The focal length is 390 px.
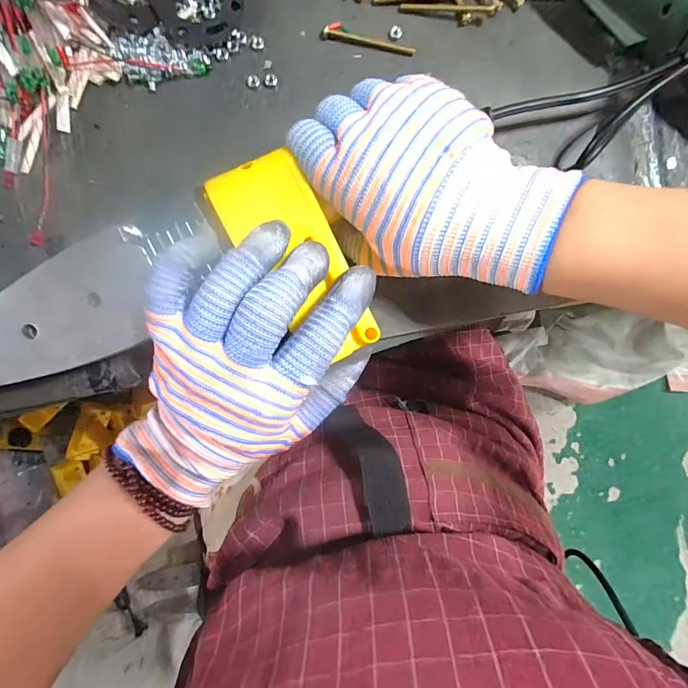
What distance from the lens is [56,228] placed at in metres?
0.232

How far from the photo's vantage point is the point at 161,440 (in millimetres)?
204

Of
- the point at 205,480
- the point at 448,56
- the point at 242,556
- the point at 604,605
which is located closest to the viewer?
the point at 205,480

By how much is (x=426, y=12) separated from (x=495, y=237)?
17.4 cm

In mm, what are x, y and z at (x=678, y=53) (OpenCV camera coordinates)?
(192, -167, 221)

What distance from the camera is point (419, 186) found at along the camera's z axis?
0.581 ft

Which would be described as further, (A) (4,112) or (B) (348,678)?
(A) (4,112)

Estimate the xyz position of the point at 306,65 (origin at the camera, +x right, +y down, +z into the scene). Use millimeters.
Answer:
(-23, -172, 238)

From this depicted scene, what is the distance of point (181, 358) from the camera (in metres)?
0.175

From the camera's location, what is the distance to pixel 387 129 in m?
0.175

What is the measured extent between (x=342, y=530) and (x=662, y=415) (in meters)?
1.228

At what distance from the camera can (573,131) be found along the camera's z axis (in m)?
0.256

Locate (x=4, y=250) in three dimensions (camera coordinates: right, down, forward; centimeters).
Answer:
(-20.2, -5.6, 23.0)

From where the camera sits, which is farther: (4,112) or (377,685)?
(4,112)

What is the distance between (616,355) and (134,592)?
1403mm

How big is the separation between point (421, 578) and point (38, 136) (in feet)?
1.060

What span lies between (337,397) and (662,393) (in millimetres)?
1256

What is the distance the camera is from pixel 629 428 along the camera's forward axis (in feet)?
3.533

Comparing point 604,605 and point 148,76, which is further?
point 604,605

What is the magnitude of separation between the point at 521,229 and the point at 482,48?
15.8 centimetres

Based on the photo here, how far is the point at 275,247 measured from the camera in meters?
0.180

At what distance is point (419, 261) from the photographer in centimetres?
19.8

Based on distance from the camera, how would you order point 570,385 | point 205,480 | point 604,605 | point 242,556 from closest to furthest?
point 205,480
point 242,556
point 570,385
point 604,605
